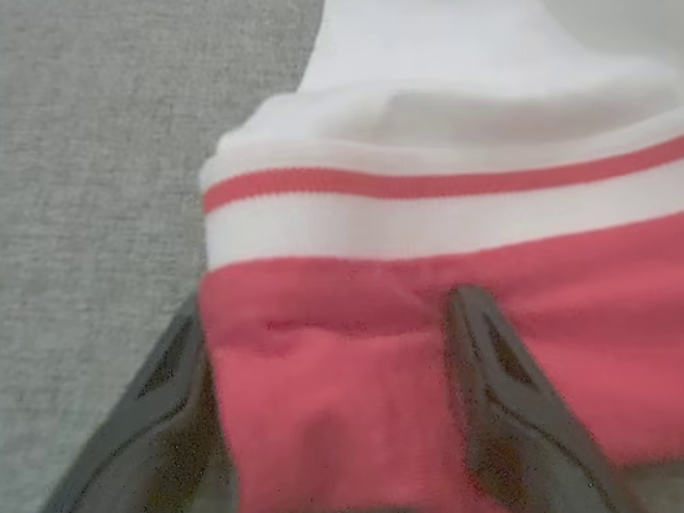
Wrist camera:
Operator: The surface at column 84, row 131 — depth? I need it in centimeters.
Robot: I'd say 12.2 cm.
Operator: How much farther from the camera is the surface at column 474, row 48 than the surface at column 625, row 398? I need it in centimeters.
Robot: by 3.9 cm
Operator: Depth-wise, the surface at column 276, row 55 or the surface at column 73, row 434: which comes first?
Robot: The surface at column 73, row 434 is the nearer one.
Operator: The surface at column 652, row 481 and the surface at column 363, row 27: which of them is farther from the lens?
Robot: The surface at column 363, row 27 is more distant.
